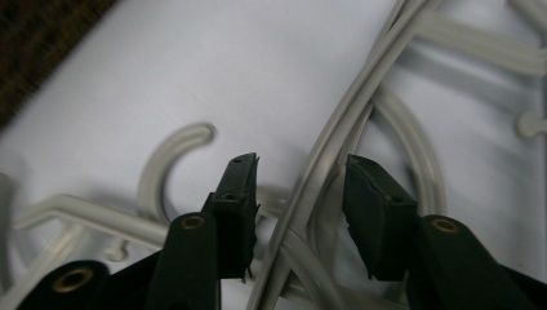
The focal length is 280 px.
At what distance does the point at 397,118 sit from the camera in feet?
0.405

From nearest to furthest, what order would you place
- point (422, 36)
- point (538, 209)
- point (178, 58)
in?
point (538, 209), point (422, 36), point (178, 58)

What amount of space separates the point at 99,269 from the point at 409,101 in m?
0.130

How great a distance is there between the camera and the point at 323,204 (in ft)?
0.350

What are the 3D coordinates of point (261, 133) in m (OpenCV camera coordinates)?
(-0.006, -0.010, 0.138)

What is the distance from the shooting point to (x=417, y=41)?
13.4 centimetres

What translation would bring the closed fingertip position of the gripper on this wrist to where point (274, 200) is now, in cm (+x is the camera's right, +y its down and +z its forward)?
(-0.8, 1.2, 0.0)

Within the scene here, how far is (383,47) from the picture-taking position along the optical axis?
0.133m

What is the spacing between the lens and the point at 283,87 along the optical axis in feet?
0.463

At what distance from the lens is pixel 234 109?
14.4 cm

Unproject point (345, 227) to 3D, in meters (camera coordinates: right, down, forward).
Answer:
(0.026, 0.027, 0.103)

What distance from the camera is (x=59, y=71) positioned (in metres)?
0.171

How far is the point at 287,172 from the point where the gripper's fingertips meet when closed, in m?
0.019

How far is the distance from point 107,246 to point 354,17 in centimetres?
16.7

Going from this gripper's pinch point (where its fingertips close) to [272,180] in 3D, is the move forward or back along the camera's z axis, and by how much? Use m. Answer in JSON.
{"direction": "forward", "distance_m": 0.019}

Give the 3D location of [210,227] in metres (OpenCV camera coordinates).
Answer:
(-0.015, 0.017, 0.067)

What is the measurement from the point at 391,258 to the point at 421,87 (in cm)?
9.0

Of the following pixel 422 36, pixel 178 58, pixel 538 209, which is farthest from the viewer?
pixel 178 58

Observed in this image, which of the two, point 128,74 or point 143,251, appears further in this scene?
point 128,74

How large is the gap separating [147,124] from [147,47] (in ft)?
0.158

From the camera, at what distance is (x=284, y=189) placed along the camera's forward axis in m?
0.121

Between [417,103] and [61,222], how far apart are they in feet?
0.620

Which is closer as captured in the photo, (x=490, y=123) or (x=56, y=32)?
(x=490, y=123)

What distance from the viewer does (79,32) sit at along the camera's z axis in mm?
168

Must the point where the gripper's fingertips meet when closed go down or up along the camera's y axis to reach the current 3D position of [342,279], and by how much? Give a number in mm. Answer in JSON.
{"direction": "down", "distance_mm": 37}

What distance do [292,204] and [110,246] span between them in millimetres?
92

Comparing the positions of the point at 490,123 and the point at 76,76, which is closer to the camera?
the point at 490,123
